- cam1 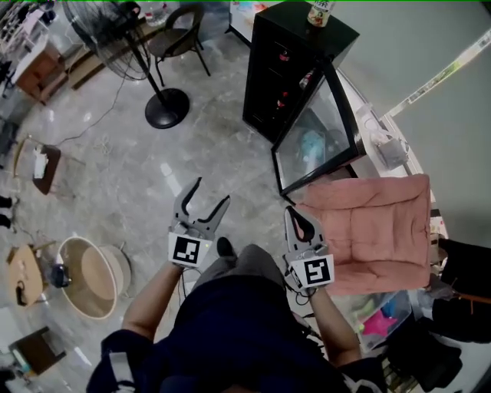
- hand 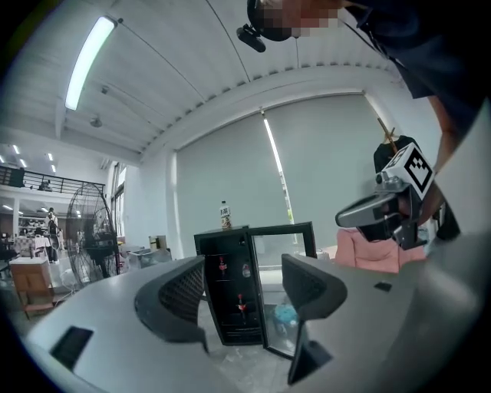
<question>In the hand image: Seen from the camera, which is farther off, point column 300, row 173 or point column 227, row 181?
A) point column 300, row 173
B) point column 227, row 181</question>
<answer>B</answer>
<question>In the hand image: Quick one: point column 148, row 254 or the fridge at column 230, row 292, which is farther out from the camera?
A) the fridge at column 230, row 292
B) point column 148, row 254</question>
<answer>B</answer>
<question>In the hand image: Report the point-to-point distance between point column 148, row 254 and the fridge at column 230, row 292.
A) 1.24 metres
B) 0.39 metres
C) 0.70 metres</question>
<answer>A</answer>
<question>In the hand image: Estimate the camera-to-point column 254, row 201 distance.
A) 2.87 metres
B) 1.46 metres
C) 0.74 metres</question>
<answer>B</answer>
